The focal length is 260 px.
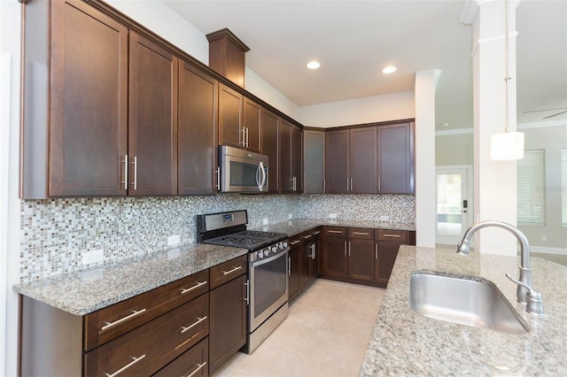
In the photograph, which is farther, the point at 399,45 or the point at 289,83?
the point at 289,83

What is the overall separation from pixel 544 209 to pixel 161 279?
26.2ft

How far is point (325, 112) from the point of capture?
4.81 meters

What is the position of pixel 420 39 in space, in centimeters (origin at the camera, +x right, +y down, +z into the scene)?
(144, -157, 271)

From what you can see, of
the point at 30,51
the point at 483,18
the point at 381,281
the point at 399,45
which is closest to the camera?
the point at 30,51

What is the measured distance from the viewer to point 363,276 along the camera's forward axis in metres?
3.83

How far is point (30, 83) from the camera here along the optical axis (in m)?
1.36

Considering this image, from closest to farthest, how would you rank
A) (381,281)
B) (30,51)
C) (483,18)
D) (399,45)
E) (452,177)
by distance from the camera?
(30,51)
(483,18)
(399,45)
(381,281)
(452,177)

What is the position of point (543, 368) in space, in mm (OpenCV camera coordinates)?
(703, 488, 696)

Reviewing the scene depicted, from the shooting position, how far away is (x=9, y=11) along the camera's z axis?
1381 millimetres

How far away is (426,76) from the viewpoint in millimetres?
3416

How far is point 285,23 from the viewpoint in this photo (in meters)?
2.45

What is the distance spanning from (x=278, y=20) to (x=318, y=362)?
308cm

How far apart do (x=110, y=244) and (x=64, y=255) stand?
0.27 meters

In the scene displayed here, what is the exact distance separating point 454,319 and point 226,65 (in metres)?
2.77

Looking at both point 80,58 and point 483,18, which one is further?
point 483,18

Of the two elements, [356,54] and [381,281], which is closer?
[356,54]

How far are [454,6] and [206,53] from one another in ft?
7.64

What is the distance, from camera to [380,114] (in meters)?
4.33

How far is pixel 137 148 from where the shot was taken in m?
1.66

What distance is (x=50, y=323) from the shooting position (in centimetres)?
129

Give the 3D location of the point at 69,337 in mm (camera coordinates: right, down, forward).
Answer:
(-992, 692, 1193)

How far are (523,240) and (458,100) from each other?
4383 millimetres
